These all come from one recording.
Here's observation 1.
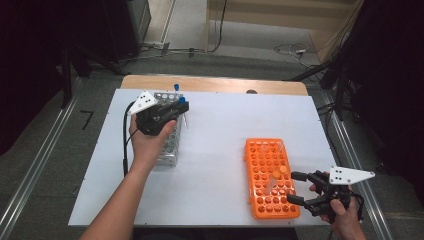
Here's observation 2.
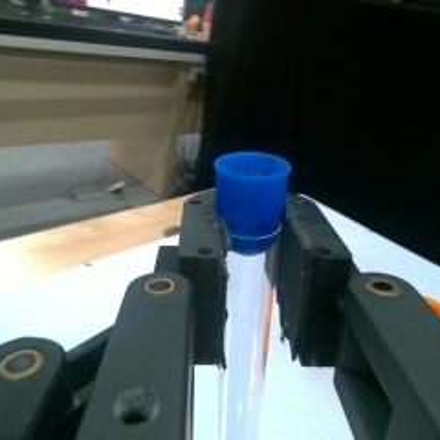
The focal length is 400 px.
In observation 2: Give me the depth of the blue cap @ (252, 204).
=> About 3.8 inches
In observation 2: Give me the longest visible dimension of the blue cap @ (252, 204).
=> About 1.0 inches
